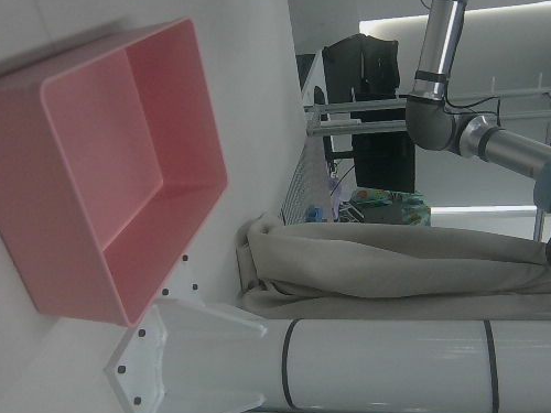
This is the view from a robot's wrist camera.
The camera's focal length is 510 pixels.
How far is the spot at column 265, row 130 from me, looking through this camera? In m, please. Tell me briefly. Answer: Depth: 1.32 meters.
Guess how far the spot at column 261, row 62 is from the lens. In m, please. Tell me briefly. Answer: Looks like 1.31 meters.
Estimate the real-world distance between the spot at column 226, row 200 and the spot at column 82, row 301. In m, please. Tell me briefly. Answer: Looks like 0.56 meters.
